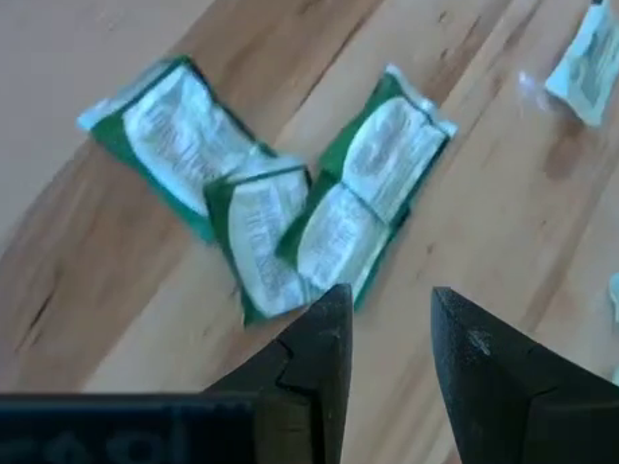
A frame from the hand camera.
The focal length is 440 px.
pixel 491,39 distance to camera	18.4 centimeters
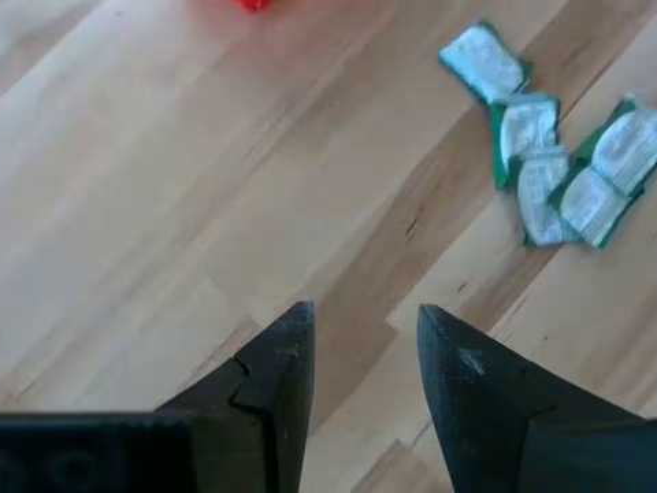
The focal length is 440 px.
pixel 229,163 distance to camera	25.5 centimeters
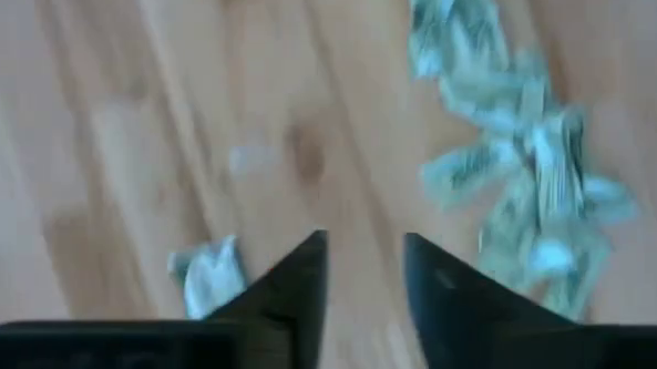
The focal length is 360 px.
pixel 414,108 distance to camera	21.1 centimeters
